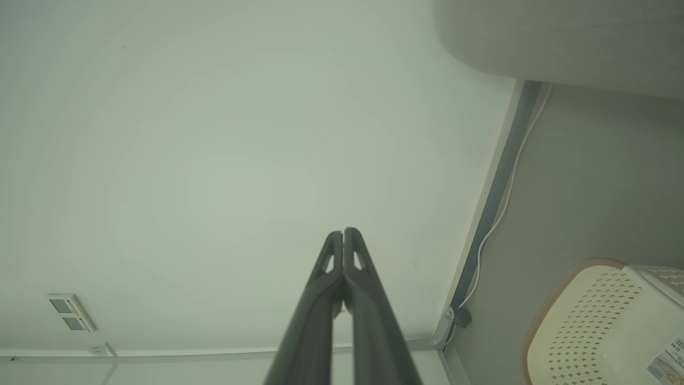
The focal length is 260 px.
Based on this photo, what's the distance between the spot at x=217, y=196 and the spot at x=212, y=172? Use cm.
It's about 6.5 centimetres.
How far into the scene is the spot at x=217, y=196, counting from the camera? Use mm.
696 millimetres or so.
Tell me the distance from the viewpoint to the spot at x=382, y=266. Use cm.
84.7 centimetres, roughly.
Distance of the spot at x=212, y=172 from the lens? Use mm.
The spot at x=212, y=172 sits about 666 millimetres away.
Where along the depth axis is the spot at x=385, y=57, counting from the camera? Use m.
0.580 metres, roughly.
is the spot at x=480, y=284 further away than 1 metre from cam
No.
